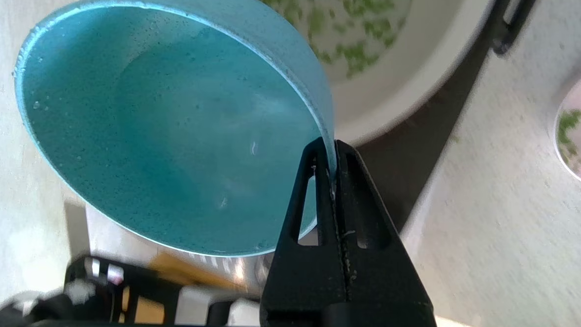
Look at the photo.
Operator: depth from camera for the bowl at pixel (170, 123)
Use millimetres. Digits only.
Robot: 152
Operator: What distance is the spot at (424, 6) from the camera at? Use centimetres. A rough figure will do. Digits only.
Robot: 21
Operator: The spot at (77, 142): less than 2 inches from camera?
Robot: no
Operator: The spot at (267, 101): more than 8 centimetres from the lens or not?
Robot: yes
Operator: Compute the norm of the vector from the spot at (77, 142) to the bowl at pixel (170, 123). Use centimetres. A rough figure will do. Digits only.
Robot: 4
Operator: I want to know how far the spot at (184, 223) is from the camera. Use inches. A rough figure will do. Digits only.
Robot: 6
